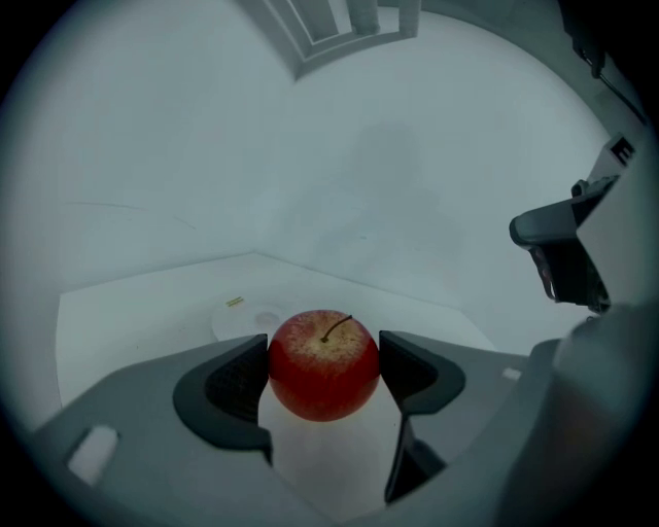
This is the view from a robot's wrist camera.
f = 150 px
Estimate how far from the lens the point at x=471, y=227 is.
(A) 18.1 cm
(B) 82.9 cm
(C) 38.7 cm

(C) 38.7 cm

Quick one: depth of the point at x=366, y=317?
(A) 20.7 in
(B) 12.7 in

(B) 12.7 in

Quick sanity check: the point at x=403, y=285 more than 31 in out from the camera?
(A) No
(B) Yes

(A) No

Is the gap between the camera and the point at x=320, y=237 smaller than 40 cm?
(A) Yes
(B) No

(B) No

